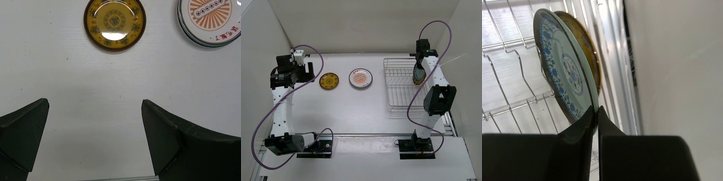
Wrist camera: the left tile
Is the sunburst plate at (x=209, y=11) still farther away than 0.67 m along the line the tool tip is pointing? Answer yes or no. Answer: no
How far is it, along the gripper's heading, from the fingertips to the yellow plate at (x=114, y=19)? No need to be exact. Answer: 0.30 m
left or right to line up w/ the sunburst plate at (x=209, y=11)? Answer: right
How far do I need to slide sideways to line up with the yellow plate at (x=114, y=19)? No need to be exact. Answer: right 0.04 m
